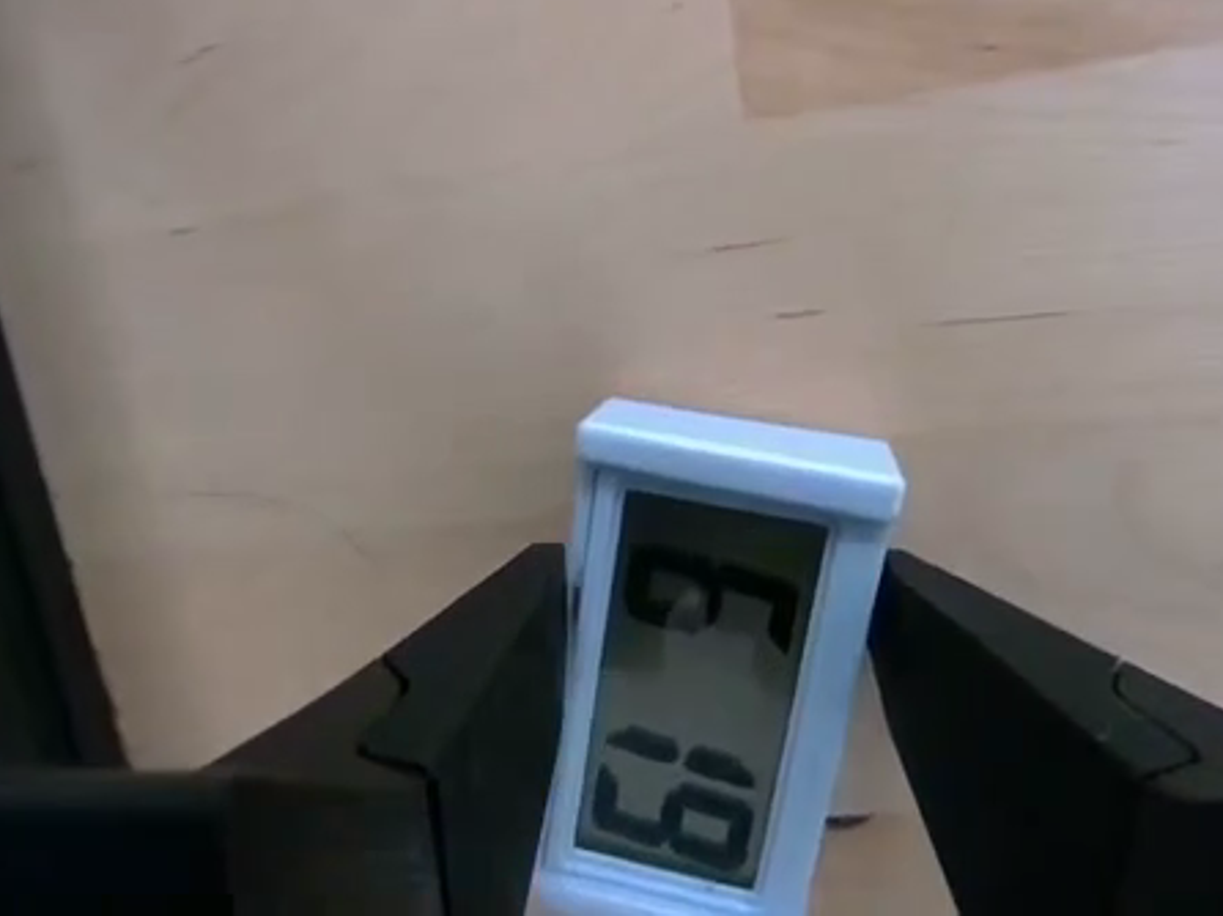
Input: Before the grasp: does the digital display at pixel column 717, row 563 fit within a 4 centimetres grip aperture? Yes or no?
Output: yes
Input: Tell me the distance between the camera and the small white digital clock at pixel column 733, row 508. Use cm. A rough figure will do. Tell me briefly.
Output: Depth: 9 centimetres.
